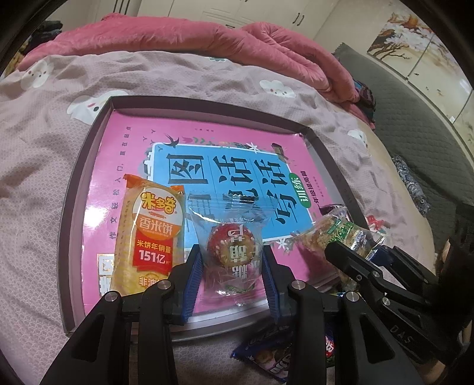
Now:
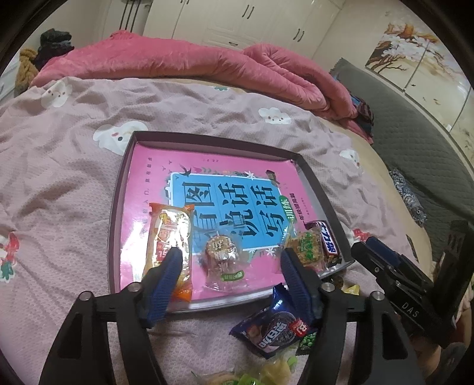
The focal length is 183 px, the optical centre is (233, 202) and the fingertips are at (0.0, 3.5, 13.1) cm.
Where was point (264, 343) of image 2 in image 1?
[277, 368]
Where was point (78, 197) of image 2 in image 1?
[40, 180]
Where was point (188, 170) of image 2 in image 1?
[175, 140]
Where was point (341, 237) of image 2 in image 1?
[362, 225]
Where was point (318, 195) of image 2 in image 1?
[332, 175]
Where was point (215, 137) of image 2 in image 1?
[211, 102]
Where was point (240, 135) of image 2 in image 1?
[239, 104]
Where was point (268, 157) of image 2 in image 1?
[273, 129]
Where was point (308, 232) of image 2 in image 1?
[333, 217]
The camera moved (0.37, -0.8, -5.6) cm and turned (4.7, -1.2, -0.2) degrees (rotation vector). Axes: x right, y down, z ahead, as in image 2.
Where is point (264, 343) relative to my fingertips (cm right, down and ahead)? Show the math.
Match in image 1: (277, 368)
Lens distortion: too large to triangulate
Depth ≈ 13.0 cm
Right of the camera ≈ 2.8 cm
Down from the camera ≈ 12.9 cm
From the fingertips = (right, down, depth) - fingertips = (2.8, 12.9, 13.0) - (0.0, 3.5, 13.1) = (2.8, 9.4, -0.1) cm
If I closed now, would that point be between the fingertips? no
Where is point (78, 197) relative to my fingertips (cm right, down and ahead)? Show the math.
Match in image 1: (40, 180)
Lens distortion: too large to triangulate
Depth ≈ 15.7 cm
Right of the camera ≈ -18.1 cm
Down from the camera ≈ -0.6 cm
From the fingertips = (right, down, depth) - fingertips = (-18.1, -0.6, 15.7) - (0.0, 3.5, 13.1) = (-18.1, -4.1, 2.6) cm
If I closed now, would that point be between the fingertips? no
